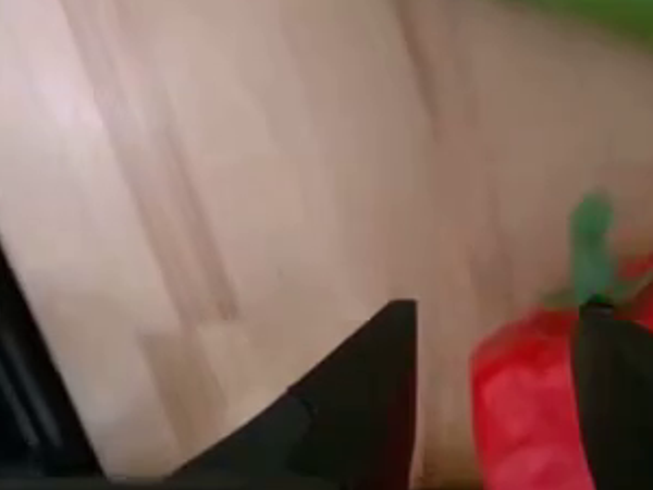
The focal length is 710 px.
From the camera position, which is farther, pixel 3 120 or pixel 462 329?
pixel 3 120

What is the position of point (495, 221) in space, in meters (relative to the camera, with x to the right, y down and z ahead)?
(0.047, -0.007, 0.191)

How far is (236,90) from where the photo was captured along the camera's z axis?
0.210m

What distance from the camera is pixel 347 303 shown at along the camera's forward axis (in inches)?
8.80

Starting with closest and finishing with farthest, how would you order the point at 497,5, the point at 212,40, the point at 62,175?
1. the point at 497,5
2. the point at 212,40
3. the point at 62,175

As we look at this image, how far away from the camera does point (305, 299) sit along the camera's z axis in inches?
9.04

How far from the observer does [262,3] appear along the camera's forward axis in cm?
19.5

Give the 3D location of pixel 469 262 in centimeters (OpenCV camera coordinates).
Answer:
(4.1, 0.5, 19.9)

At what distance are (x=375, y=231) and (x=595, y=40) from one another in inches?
3.25

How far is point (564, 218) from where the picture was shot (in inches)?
7.15

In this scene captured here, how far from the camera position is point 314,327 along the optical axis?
0.233 metres

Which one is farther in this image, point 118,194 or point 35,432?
point 35,432

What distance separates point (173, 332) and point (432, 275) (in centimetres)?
10.2

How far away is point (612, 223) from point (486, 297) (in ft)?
0.141

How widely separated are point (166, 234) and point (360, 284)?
69 mm

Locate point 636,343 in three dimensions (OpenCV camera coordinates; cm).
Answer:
(3.8, 1.2, 8.3)

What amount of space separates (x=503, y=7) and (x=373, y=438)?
0.431ft

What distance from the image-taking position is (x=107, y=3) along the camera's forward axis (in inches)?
8.55

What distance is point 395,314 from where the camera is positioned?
3.76 inches

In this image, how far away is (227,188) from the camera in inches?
8.87

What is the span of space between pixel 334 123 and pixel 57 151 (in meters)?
0.103

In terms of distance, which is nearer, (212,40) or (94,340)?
(212,40)

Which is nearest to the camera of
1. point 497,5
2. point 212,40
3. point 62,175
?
point 497,5
